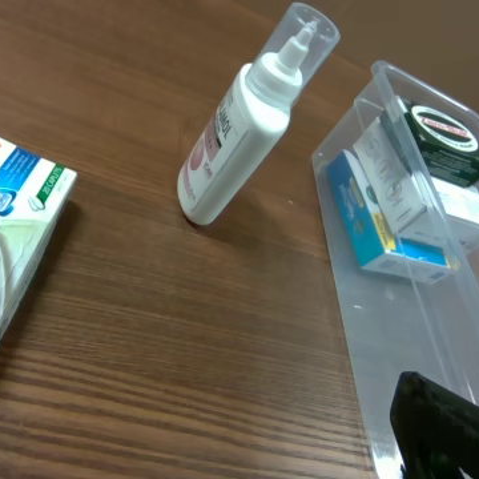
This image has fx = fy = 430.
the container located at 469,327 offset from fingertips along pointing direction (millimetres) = 102
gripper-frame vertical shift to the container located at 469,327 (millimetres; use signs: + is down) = +61
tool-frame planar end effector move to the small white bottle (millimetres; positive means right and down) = (+32, -24)
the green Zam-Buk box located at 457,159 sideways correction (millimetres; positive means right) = +197
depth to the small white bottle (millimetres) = 233
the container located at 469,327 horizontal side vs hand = right
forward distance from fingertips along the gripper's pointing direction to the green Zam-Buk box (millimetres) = 238
